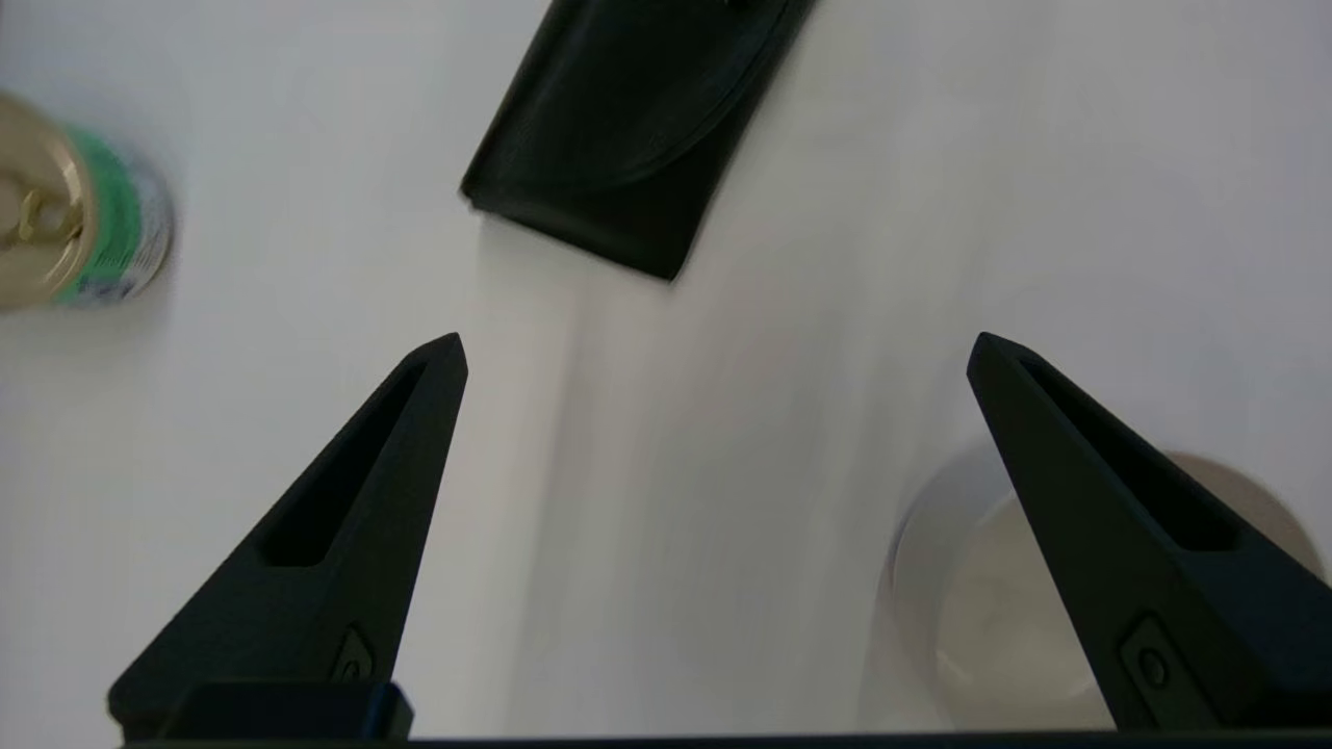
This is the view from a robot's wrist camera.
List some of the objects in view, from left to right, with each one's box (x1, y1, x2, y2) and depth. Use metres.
1. green tin can: [0, 94, 173, 308], 0.204 m
2. black leather pouch: [462, 0, 813, 279], 0.193 m
3. white cup: [875, 440, 1323, 730], 0.237 m

